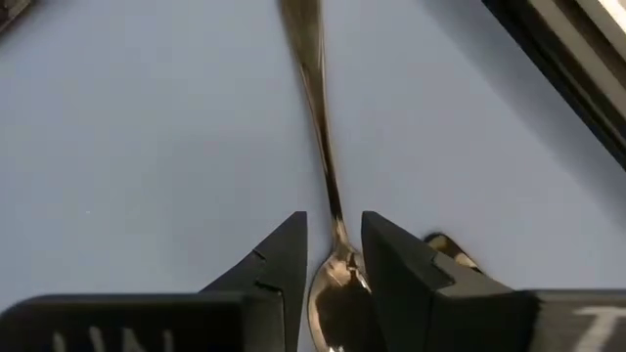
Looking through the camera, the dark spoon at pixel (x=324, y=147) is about 6 inches away.
